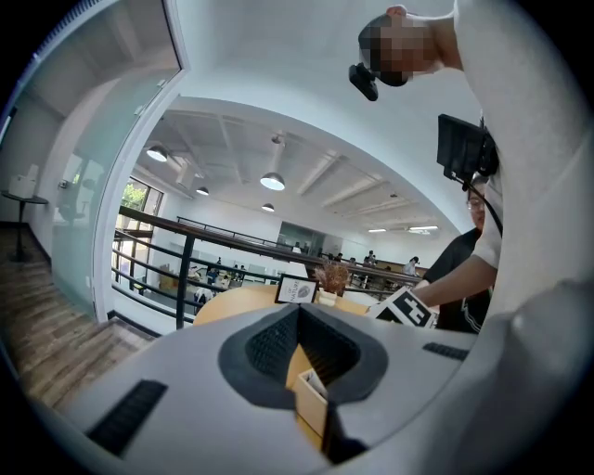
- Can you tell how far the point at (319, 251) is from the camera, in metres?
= 6.1
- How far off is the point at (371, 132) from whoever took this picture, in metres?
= 1.2
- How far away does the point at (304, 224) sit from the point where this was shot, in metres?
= 5.9
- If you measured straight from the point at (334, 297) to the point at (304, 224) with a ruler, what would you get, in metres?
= 5.2
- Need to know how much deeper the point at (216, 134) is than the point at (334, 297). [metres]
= 2.1
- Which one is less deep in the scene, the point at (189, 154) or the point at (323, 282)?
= point at (323, 282)
